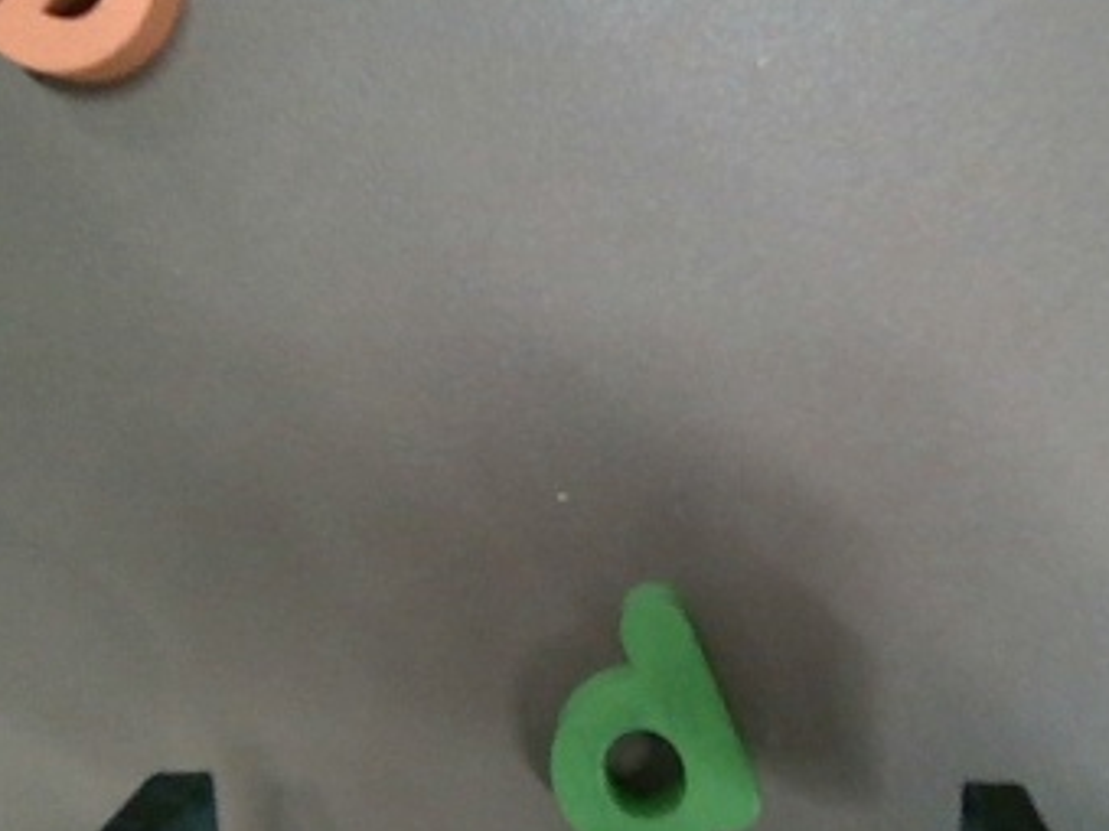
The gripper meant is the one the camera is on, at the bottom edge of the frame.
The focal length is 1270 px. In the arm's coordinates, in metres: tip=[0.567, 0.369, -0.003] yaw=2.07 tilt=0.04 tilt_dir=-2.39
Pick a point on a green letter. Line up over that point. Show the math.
Green letter: at (647, 741)
Where the gripper would land: (600, 812)
Error right in the picture ≈ 0.007 m
Error up in the picture ≈ 0.008 m
Picture right, in the arm's axes = (cos(yaw), sin(yaw)) = (cos(2.07), sin(2.07)) = (-0.479, 0.878)
Picture up, in the arm's axes = (-sin(yaw), cos(yaw)) = (-0.878, -0.479)
Move = error right · picture right + error up · picture up = 0.007 · (-0.479, 0.878) + 0.008 · (-0.878, -0.479) = (-0.010, 0.002) m
Goal = tip + move = (0.567, 0.369) + (-0.010, 0.002) = (0.557, 0.371) m
Length of the move = √((-0.010)² + 0.002²) = 0.010 m
Lined up before moving (within 0.02 m)? 0.010 < 0.02, so yes
